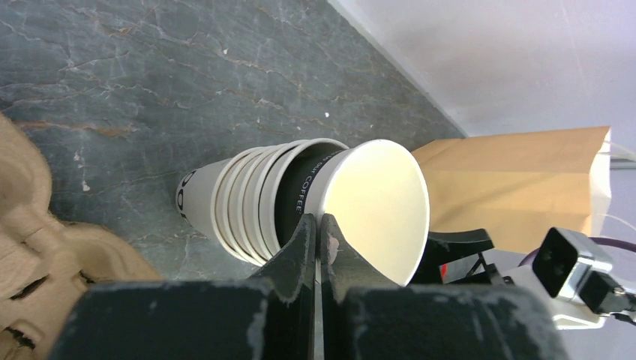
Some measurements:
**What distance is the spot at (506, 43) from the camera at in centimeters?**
~49.1 centimetres

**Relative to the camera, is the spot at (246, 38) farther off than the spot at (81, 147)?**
yes

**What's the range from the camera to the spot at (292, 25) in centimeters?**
~40.4 centimetres

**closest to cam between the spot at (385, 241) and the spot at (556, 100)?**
the spot at (385, 241)

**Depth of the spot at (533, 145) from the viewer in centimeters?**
~45.7 centimetres

